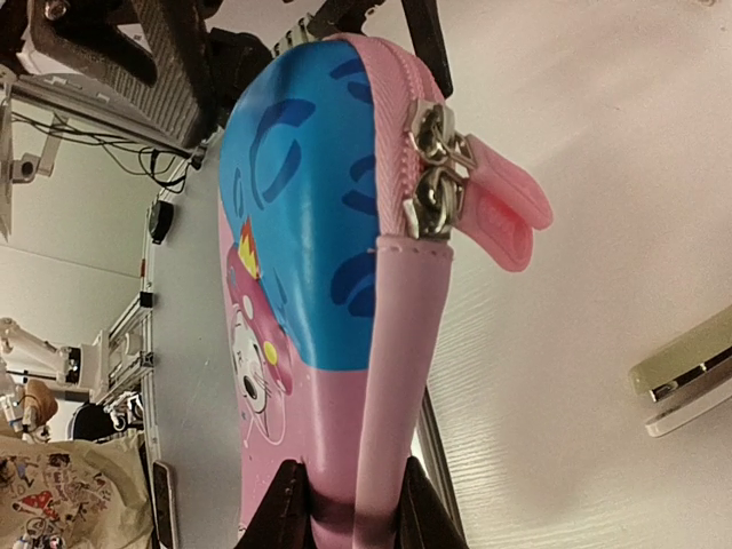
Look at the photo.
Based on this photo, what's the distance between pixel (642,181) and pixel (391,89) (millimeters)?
roughly 216 millimeters
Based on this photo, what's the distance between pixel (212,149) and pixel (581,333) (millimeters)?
roughly 611 millimeters
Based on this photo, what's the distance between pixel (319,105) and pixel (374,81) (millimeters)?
roughly 12 millimeters
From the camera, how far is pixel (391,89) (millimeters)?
It's about 71 millimeters away.
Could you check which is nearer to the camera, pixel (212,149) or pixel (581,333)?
Pixel (581,333) is nearer.
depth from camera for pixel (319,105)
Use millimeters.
I'd say 74 millimeters.
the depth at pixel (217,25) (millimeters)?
Depth: 469 millimeters.
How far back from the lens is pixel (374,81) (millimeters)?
It's 71 millimeters away.
